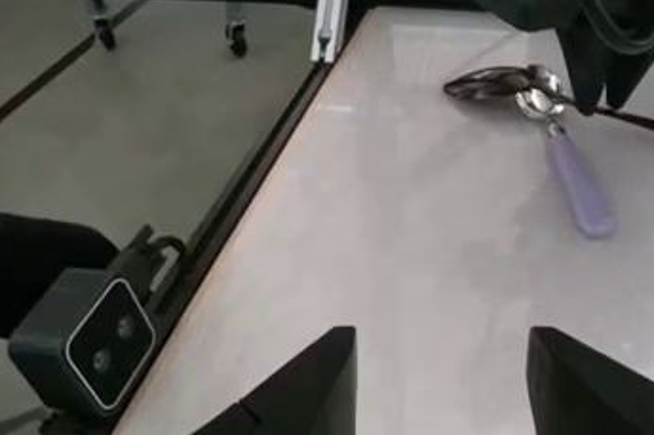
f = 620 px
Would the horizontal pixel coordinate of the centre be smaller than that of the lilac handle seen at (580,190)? yes
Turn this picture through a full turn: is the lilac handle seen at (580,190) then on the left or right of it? right
